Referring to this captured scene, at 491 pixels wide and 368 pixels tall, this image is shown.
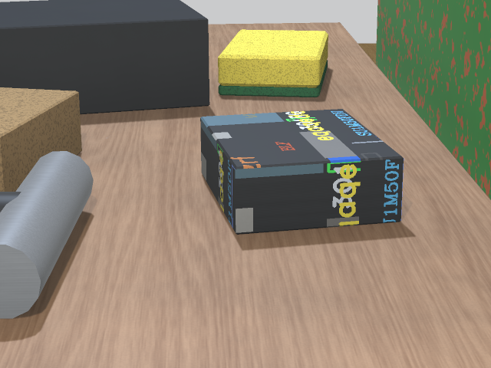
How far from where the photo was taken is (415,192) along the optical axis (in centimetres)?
47.5

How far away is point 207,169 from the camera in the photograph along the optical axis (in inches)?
19.01

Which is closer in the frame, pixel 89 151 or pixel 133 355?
pixel 133 355

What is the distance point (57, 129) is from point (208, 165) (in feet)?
0.264

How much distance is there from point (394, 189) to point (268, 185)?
2.10 inches

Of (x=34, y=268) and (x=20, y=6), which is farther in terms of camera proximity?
(x=20, y=6)

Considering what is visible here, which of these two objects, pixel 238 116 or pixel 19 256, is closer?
pixel 19 256

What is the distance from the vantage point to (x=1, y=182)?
454 mm

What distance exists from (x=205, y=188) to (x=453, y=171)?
121mm

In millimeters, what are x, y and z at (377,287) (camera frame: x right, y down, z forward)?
(47, 37, 372)

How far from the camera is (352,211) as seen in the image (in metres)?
0.430

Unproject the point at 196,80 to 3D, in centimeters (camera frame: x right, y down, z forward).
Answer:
(-3.0, -6.2, 62.7)

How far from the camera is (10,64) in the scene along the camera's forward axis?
1.958 feet

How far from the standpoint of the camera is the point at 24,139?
471 millimetres

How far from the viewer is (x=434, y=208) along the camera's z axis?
45.2 centimetres

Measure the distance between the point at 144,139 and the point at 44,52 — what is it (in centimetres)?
8.8

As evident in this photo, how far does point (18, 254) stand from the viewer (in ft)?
1.121
